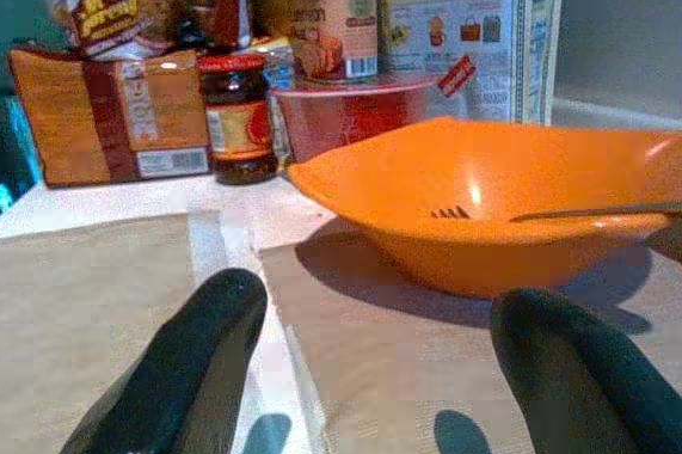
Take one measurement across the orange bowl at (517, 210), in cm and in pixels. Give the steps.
Real size ≈ 13.5 cm
Edges: (310, 198), (669, 219)
Size in pixels = √((669 - 310)² + (219 - 198)²) = 360 px
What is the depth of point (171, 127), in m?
0.445
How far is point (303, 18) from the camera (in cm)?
38.7
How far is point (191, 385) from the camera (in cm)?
6.5
